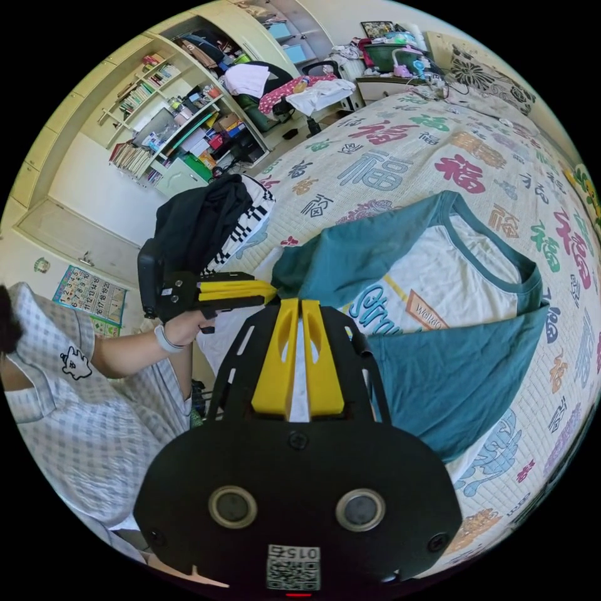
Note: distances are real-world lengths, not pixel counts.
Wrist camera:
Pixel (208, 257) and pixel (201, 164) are 1843 millimeters apart.
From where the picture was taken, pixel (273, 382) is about 67 millimeters away.
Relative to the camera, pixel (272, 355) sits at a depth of 78 millimeters.
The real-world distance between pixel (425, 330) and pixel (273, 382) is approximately 218 millimeters.
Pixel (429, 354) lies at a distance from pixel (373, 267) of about 141 millimeters.
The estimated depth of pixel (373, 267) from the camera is 238 millimeters.
